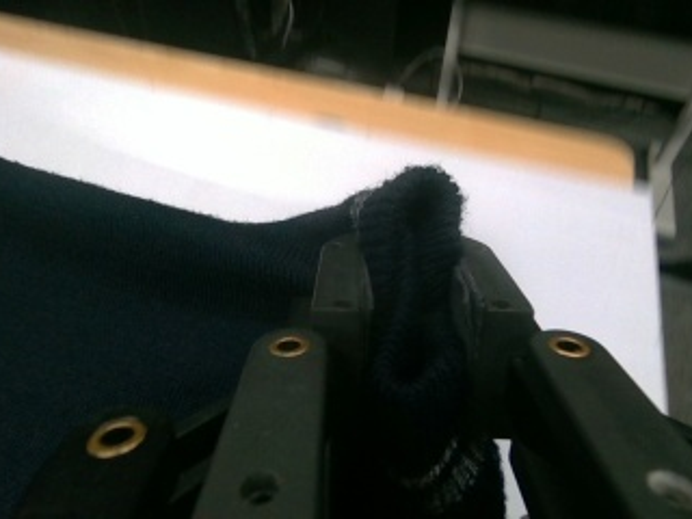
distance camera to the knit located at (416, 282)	9.5 centimeters.
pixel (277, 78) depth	45.7 centimeters.
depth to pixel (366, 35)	165.8 centimeters.
